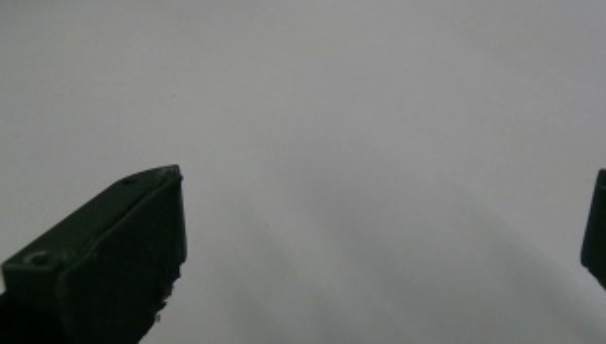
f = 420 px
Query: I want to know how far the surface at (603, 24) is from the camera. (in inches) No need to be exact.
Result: around 10 in
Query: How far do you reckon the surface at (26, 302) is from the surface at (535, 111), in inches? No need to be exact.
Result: around 8 in
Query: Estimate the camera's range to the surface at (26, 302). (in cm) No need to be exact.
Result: around 6 cm
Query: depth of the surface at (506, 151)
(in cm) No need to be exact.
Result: around 18 cm
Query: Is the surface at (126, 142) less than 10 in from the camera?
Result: yes
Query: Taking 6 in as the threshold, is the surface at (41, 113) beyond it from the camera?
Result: yes
